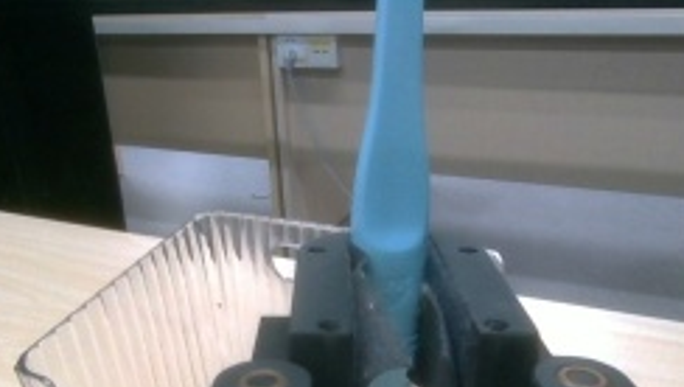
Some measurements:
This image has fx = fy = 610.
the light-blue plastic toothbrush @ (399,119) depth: 0.085 metres
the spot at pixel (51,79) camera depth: 1.151 metres
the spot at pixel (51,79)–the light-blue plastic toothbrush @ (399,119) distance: 1.217 metres
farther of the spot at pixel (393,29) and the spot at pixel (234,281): the spot at pixel (234,281)
